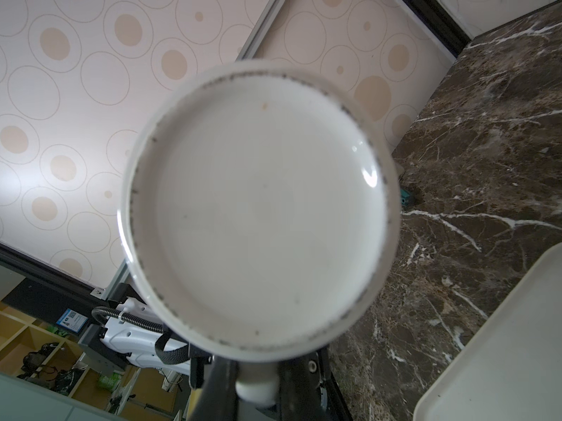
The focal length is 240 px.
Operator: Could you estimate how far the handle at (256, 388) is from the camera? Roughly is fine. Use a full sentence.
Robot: From the lens, the handle at (256, 388) is about 7 cm away.
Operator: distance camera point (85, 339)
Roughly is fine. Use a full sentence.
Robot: The distance between the camera and point (85, 339) comes out to 30 cm.
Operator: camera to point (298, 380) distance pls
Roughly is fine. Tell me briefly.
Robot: The distance from the camera to point (298, 380) is 7 cm.
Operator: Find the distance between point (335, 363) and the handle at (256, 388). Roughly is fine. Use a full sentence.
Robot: Between point (335, 363) and the handle at (256, 388), the distance is 43 cm.
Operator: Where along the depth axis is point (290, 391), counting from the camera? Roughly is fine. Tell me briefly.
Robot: The picture puts point (290, 391) at a depth of 6 cm.
